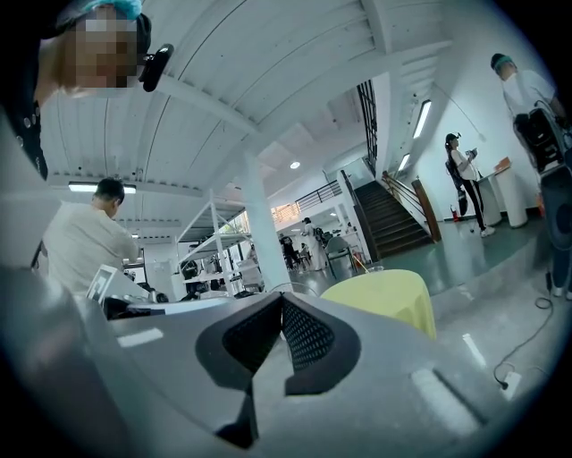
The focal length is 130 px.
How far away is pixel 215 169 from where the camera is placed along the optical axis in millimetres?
2288

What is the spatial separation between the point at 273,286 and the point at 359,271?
1843mm

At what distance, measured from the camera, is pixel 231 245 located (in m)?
2.178

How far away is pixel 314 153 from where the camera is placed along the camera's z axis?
7045 mm

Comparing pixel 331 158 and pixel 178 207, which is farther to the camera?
pixel 331 158

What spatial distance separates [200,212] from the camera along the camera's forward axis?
1607 millimetres

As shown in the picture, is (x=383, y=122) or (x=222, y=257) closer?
(x=222, y=257)

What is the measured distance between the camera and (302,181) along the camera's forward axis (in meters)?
8.083

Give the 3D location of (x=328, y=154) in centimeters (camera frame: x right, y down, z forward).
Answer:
(243.6, -386.7, 663.2)

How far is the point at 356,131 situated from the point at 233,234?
784.7cm

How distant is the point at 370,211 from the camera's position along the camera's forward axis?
4018 millimetres

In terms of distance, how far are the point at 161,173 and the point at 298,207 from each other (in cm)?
683.7

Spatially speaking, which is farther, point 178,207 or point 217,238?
point 178,207

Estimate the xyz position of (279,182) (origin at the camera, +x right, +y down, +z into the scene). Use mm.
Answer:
(-263, -2763, 8312)

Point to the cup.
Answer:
[375,267]

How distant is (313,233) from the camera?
407.8 centimetres

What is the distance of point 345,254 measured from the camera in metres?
2.518

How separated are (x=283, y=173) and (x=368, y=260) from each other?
7.073 m
